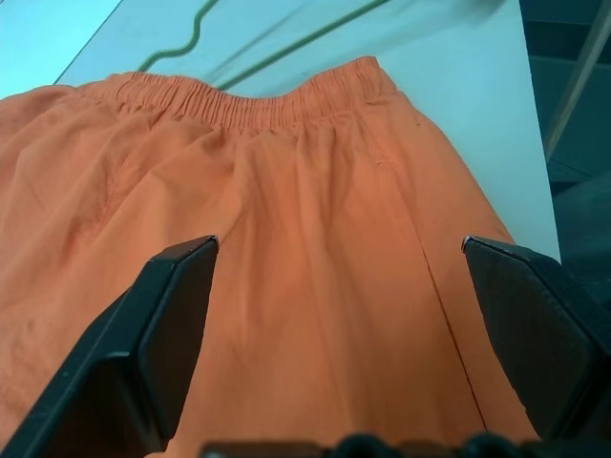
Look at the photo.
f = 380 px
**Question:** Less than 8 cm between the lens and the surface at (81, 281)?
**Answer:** No.

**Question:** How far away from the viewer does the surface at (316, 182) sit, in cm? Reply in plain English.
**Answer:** The range from the camera to the surface at (316, 182) is 17.8 cm.

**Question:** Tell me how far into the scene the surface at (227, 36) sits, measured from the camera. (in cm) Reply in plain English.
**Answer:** From the lens, the surface at (227, 36) is about 32.9 cm away.

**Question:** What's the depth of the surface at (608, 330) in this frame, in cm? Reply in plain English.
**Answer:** The camera sees the surface at (608, 330) at a depth of 6.0 cm.

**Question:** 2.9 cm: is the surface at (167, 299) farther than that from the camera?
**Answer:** Yes.

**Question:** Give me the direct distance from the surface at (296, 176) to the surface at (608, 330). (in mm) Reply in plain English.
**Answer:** Between the surface at (296, 176) and the surface at (608, 330), the distance is 144 mm.

